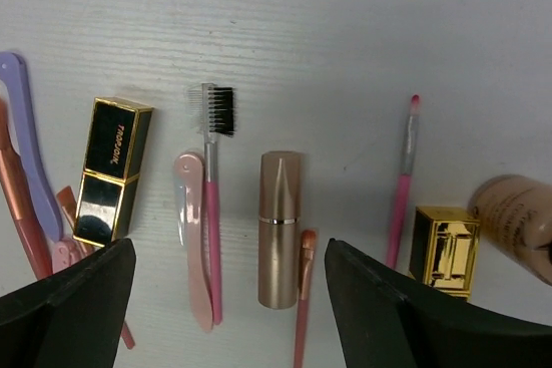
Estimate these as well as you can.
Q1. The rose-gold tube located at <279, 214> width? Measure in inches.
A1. 0.8in

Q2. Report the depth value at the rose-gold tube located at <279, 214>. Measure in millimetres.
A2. 192mm

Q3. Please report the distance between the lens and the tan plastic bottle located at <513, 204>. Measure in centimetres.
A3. 16.5cm

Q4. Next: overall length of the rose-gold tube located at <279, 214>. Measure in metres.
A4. 0.081m

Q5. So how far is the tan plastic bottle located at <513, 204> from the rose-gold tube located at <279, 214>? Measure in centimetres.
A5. 10.0cm

